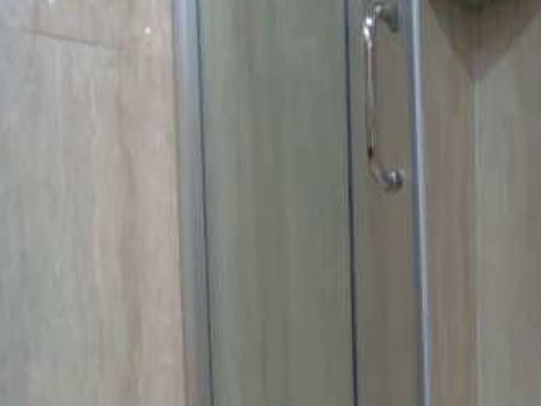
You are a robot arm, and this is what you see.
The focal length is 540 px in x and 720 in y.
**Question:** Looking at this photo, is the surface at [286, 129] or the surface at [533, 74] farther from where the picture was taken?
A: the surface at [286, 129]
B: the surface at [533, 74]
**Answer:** B

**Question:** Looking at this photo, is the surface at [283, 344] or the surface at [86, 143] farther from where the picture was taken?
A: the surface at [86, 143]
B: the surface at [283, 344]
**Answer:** A

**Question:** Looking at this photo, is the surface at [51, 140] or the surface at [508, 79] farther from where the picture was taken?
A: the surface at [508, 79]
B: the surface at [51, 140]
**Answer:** A

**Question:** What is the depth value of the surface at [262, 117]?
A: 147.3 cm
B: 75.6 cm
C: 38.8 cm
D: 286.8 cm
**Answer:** B

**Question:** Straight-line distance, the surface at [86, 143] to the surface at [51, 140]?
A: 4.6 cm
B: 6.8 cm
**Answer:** A

